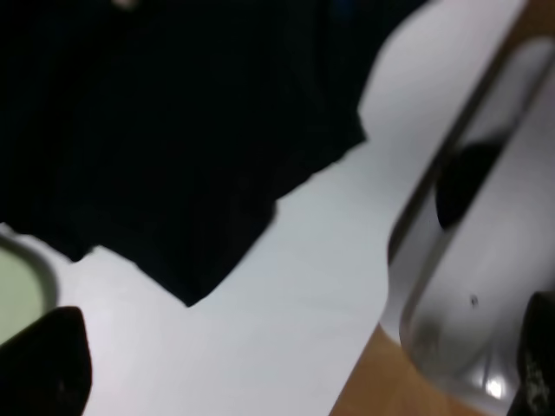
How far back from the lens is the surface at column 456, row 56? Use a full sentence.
Looking through the camera, the surface at column 456, row 56 is about 37.7 cm away.
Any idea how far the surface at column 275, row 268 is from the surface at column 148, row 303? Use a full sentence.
The distance separating the surface at column 275, row 268 and the surface at column 148, row 303 is roughly 9.4 cm.
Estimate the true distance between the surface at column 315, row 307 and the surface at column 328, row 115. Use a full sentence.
Measured in 3D, the distance from the surface at column 315, row 307 to the surface at column 328, row 115 is 13.7 cm.
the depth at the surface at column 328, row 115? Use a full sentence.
The range from the camera to the surface at column 328, row 115 is 37.3 cm.
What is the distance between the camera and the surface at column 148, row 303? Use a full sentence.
By my estimate, the surface at column 148, row 303 is 37.8 cm from the camera.
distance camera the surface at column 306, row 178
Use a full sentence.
The distance between the lens and the surface at column 306, row 178 is 37.5 cm.
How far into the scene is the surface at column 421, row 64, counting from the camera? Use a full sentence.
The camera depth at the surface at column 421, row 64 is 37.6 cm.
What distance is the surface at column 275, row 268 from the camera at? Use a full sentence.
The surface at column 275, row 268 is at a depth of 37.8 cm.
